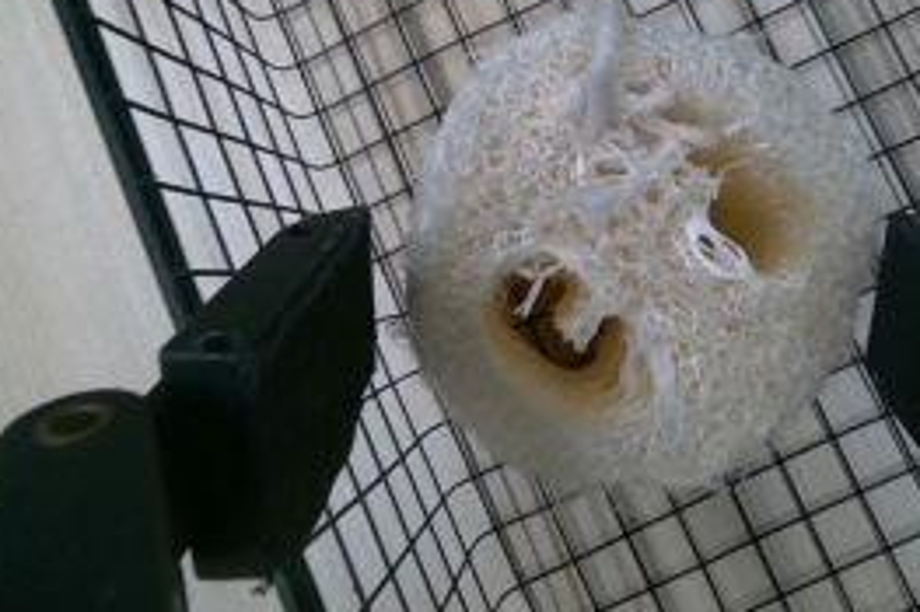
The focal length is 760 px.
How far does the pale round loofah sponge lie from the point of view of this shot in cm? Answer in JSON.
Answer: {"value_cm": 7.8}
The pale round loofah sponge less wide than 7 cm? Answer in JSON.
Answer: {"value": true}
